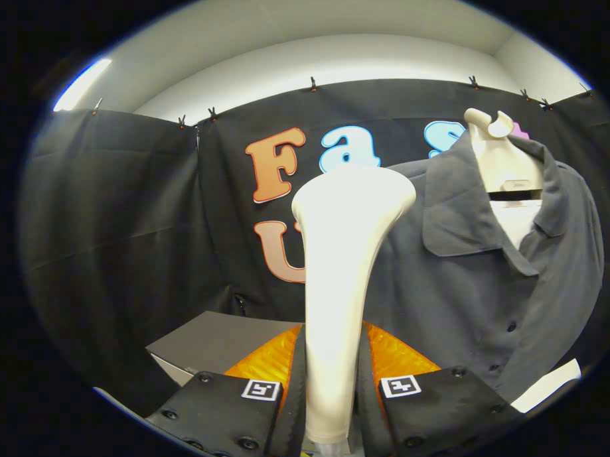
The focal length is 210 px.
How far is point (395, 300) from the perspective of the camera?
0.752 feet

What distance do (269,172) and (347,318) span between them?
831mm

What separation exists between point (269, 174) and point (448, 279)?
0.796 metres

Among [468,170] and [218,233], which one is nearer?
[468,170]

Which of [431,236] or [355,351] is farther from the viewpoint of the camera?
[431,236]

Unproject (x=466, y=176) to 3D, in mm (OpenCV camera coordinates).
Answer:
(169, -66, 173)

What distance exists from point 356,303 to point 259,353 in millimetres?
62

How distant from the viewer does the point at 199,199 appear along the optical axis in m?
0.922

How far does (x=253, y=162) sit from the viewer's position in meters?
0.863

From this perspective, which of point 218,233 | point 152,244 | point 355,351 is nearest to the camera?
point 355,351

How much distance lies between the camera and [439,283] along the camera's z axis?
0.203 m

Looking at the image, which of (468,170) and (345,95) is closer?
(468,170)

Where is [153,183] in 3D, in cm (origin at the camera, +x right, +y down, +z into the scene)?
(-64.2, -21.2, 70.4)

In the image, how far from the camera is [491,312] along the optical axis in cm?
15.7

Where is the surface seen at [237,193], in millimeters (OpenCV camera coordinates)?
(-300, -177, 904)

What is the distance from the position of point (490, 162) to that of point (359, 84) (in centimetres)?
79.9

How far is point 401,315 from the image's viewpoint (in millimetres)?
222

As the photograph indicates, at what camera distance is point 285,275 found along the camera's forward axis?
3.118 feet

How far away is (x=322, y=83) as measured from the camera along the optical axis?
750 millimetres

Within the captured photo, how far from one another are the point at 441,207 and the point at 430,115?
0.747m

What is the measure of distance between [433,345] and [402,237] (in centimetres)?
16.7

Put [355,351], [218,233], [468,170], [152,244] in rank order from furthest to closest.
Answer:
[218,233]
[152,244]
[468,170]
[355,351]

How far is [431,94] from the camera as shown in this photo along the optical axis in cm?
60.4
